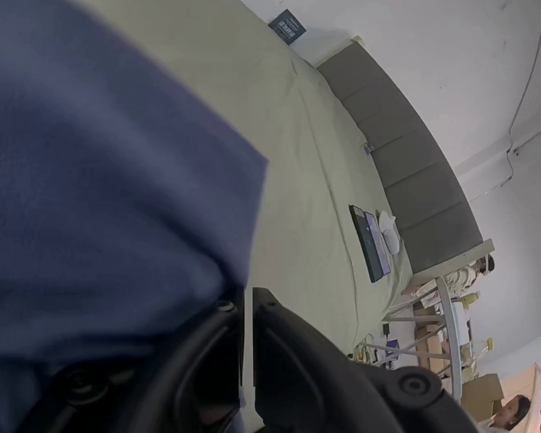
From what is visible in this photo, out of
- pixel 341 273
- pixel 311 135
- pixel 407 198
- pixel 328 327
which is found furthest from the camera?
pixel 407 198

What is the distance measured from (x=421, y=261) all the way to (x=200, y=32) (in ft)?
2.833

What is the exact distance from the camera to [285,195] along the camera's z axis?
270mm

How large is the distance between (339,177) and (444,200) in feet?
1.607

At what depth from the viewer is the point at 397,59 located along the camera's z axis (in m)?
1.174

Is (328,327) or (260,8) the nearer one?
(328,327)

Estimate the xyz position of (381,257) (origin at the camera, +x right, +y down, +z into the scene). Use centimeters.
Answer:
(27.1, 10.5, 52.5)

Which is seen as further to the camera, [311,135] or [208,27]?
[311,135]

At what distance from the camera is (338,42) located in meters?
1.026

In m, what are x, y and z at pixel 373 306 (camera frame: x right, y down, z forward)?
(0.196, 0.175, 0.398)

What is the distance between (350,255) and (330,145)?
11.08 inches

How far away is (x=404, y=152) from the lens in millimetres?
771

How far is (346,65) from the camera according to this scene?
0.968 metres

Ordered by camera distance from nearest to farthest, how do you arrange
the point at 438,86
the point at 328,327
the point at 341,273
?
1. the point at 328,327
2. the point at 341,273
3. the point at 438,86

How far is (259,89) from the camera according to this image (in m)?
0.334

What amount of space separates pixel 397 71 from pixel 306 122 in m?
1.427

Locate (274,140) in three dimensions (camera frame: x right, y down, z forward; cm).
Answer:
(0.7, -10.1, 30.0)

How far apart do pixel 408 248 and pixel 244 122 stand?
0.724 m

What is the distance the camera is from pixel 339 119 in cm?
74.5

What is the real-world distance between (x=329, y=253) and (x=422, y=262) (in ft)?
1.922

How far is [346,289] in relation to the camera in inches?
12.70

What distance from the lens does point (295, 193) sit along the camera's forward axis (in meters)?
0.293
